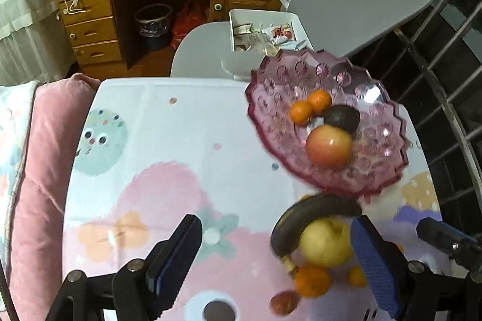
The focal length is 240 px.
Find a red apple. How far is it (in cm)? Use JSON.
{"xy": [328, 146], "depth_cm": 31.0}
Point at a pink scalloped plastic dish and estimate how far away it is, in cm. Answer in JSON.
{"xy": [286, 77], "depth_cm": 38.5}
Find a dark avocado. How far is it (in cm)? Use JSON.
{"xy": [343, 117], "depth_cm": 35.2}
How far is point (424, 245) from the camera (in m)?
0.35
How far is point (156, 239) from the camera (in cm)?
26.1
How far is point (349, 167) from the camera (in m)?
0.35
